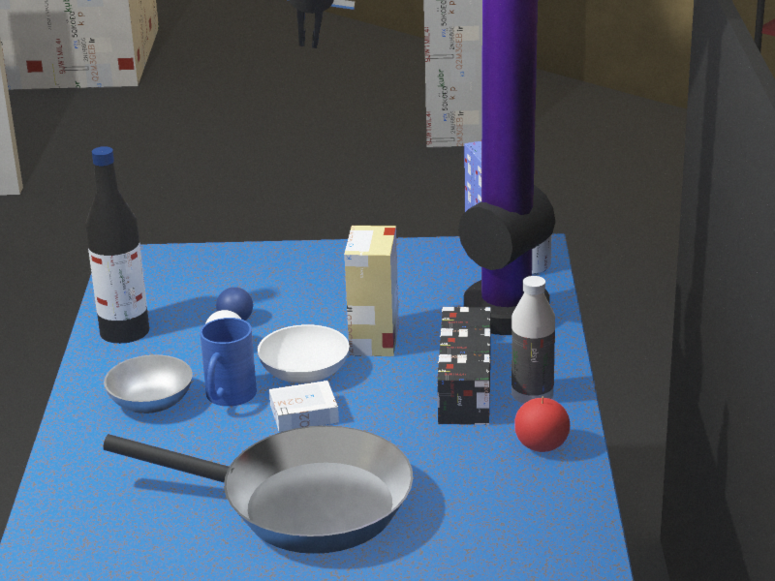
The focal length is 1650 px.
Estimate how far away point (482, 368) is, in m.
2.259
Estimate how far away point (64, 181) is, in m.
4.554
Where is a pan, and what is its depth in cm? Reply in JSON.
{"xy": [302, 484], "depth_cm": 215.1}
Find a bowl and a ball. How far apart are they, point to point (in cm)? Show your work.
Bowl: pixel (148, 382), depth ≈ 237.4 cm
Ball: pixel (235, 302), depth ≈ 249.6 cm
Difference in the image plane ≈ 16.2 cm
Depth difference = 249.6 − 237.4 = 12.2 cm
Total distance = √(difference in the image plane² + depth difference²) = √(16.2² + 12.2²) = 20.3 cm
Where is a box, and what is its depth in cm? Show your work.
Position in the image: (303, 406)
Edges: (272, 410), (335, 401)
Span in pixels = √((335 − 272)² + (410 − 401)²) = 64 px
Real span ≈ 8.8 cm
Distance from the camera = focal length × real span / span in pixels = 1650 × 8.8 / 64 = 226.9 cm
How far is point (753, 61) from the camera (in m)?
2.164
